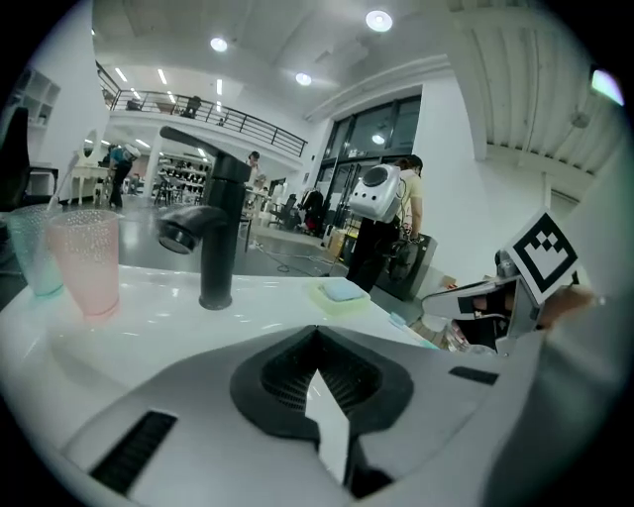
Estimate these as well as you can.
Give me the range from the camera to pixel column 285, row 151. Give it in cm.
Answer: About 509.8 cm.
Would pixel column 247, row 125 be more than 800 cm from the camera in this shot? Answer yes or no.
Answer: No
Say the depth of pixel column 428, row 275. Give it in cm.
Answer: Approximately 191.7 cm.
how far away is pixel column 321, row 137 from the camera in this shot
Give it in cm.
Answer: Somewhere near 475.8 cm.
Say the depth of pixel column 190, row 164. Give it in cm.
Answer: Looks like 398.8 cm.
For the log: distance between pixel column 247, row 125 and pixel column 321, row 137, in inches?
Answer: Around 109.4 in, point to point.
